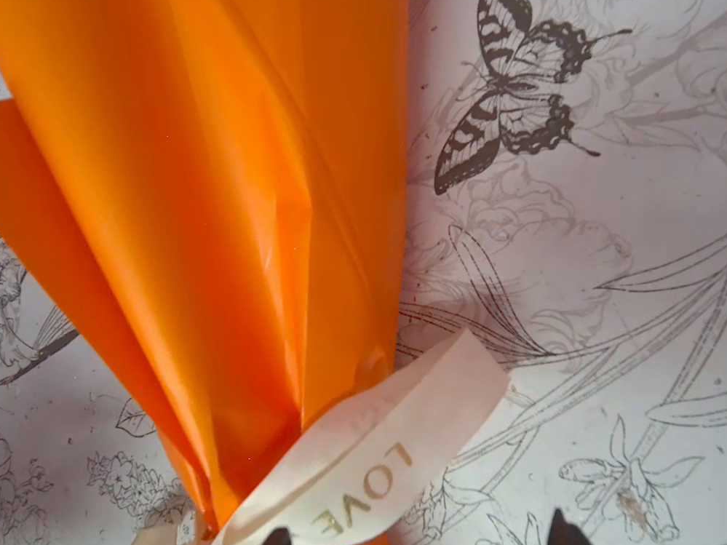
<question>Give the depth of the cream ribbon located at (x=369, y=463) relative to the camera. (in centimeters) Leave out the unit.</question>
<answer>14.9</answer>
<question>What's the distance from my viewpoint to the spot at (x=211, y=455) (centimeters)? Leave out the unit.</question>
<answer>15.6</answer>
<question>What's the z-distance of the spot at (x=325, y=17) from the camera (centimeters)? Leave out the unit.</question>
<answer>15.9</answer>
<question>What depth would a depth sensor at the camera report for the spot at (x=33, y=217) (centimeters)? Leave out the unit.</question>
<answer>14.5</answer>
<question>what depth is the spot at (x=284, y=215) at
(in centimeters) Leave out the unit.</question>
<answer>15.7</answer>
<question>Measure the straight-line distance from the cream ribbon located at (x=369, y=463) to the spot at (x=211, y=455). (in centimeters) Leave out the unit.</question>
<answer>4.8</answer>
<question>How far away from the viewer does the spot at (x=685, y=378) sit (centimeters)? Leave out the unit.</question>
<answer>15.6</answer>
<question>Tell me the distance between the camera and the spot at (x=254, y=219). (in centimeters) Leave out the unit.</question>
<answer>16.0</answer>
